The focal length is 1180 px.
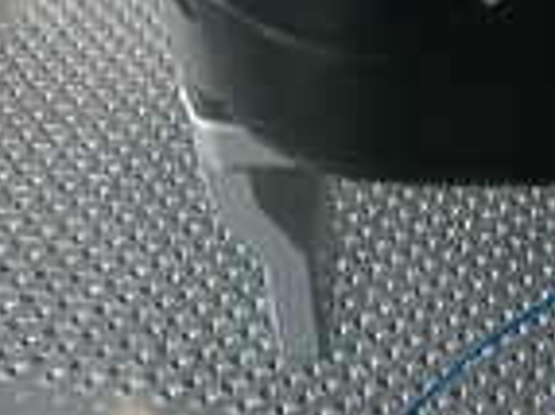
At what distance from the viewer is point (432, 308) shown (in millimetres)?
665

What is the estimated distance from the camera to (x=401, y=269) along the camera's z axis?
0.69 m

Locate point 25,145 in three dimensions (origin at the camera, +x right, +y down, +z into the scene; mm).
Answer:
(-154, -38, 766)

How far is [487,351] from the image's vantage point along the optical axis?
641mm

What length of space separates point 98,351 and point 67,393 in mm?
32

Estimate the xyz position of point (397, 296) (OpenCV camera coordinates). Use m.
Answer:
(0.068, 0.051, 0.672)

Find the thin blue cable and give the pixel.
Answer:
[487, 339]

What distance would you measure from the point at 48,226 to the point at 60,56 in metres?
0.17

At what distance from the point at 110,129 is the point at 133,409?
225mm

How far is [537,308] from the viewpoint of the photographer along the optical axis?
653mm

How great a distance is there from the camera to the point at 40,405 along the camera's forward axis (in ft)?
2.03

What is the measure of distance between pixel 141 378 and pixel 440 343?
6.35 inches

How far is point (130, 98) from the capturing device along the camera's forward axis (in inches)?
31.50

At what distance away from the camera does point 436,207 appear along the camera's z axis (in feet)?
2.38

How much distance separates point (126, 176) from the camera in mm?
745
